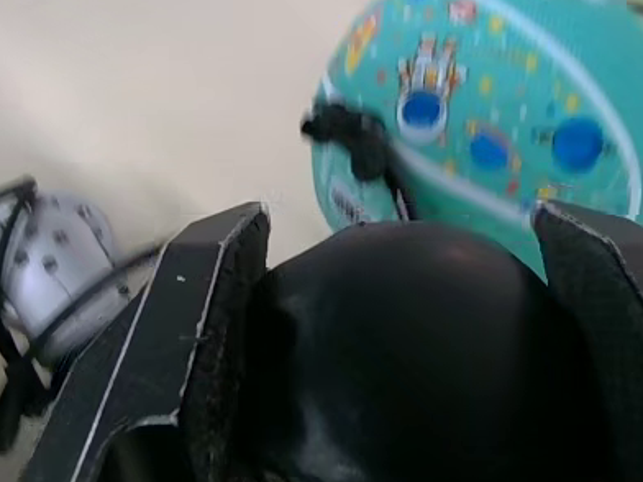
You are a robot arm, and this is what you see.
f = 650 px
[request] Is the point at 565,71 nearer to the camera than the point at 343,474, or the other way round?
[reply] The point at 343,474
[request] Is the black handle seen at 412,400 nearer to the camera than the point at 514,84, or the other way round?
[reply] The black handle seen at 412,400
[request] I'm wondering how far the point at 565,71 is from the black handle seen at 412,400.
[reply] 8.2 inches
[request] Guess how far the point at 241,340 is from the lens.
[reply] 3.2 inches
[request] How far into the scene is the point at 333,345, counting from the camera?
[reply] 2.9 inches
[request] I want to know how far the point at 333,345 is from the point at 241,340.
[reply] 0.5 inches
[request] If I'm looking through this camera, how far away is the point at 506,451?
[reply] 2.8 inches
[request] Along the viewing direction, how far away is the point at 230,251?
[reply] 3.1 inches
